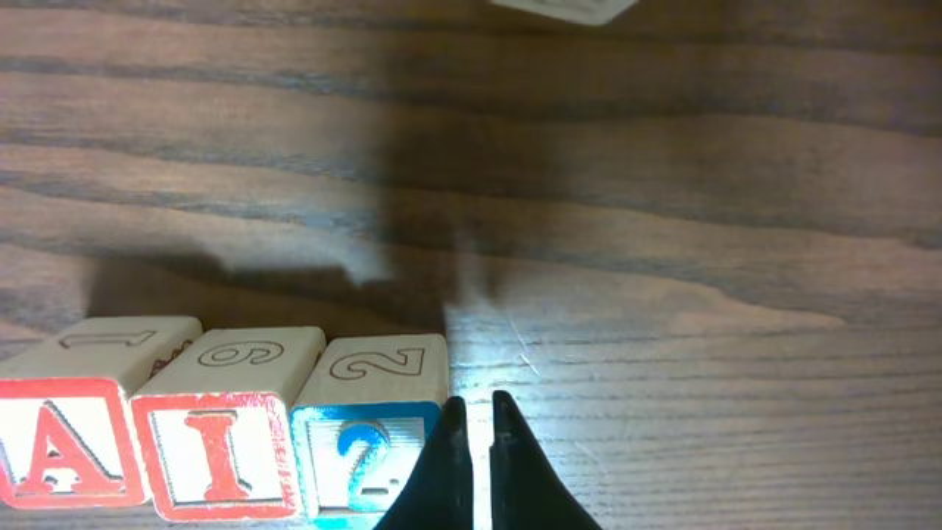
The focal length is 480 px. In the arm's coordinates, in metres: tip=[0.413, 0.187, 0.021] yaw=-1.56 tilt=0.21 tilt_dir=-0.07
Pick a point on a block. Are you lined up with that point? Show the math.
Block: pixel (69, 463)
Going straight down, the gripper lands at: (464, 374)
Gap right in the picture ~ -0.078 m
Gap up in the picture ~ -0.005 m
Picture right, in the arm's axes = (cos(yaw), sin(yaw)) = (cos(-1.56), sin(-1.56)) = (0.011, -1.000)
Picture up, in the arm's axes = (-sin(yaw), cos(yaw)) = (1.000, 0.011)
Move = gap right * picture right + gap up * picture up = -0.078 * (0.011, -1.000) + (-0.005) * (1.000, 0.011) = (-0.006, 0.078) m
Target = tip + move = (0.413, 0.187) + (-0.006, 0.078) = (0.407, 0.265) m
Length of the move = sqrt((-0.006)**2 + 0.078**2) = 0.078 m
Lined up (within 0.02 m)? 0.078 >= 0.02, so no
